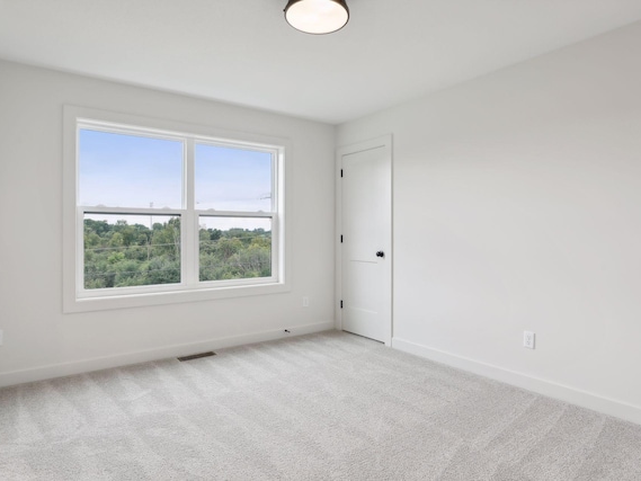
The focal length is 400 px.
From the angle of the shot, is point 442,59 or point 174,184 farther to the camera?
point 174,184

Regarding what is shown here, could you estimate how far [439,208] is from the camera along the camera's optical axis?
3736mm

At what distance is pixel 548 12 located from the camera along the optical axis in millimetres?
2416

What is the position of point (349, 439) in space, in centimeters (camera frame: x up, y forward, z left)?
(-114, 230, -17)

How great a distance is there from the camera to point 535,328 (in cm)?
305

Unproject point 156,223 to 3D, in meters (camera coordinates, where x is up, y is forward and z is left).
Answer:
(0.16, 3.82, 1.56)

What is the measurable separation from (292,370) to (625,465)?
2.27 metres

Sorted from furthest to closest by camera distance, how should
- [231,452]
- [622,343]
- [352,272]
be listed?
1. [352,272]
2. [622,343]
3. [231,452]

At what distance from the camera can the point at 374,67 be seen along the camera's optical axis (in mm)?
3177

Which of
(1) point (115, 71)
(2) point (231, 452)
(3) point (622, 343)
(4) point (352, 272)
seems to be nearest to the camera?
(2) point (231, 452)

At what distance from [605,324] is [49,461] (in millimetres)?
3395

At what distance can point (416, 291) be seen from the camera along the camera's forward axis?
156 inches

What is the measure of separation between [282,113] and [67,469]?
3614 millimetres

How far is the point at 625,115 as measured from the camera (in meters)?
2.59

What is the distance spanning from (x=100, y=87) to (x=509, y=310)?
3843mm

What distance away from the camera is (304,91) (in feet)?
12.3

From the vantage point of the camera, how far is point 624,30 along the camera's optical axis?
259 cm

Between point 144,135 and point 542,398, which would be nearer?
point 542,398

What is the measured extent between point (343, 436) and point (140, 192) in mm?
2782

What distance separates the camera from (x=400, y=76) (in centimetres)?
337

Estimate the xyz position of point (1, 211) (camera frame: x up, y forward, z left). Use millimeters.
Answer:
(221, 3010, 2404)

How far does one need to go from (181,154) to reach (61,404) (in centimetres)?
236
